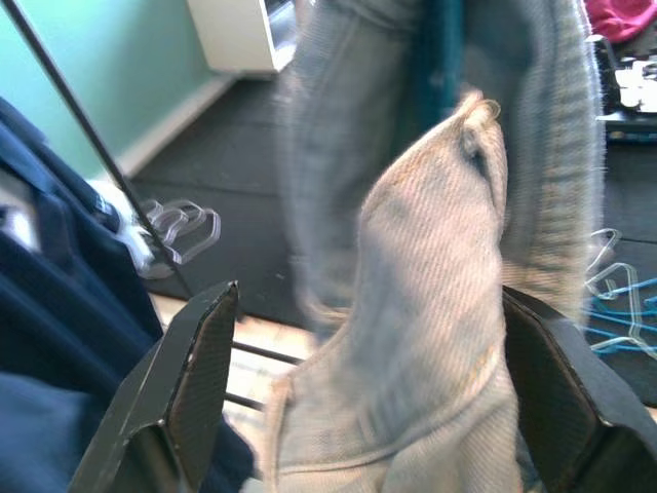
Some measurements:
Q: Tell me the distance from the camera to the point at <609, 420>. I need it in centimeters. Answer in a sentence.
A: It's about 6.4 centimetres away.
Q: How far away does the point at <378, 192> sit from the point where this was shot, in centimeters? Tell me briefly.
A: 8.1 centimetres.
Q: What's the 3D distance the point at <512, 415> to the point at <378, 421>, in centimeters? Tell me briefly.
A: Roughly 2.7 centimetres in a straight line.
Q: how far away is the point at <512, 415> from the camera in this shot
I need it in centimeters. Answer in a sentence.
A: The camera is 8.0 centimetres from the point at <512, 415>.
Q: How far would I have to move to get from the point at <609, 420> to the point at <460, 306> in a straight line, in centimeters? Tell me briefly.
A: About 2.8 centimetres apart.
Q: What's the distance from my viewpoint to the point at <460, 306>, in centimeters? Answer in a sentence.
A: It's 7.8 centimetres away.
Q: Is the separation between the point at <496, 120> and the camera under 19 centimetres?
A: Yep
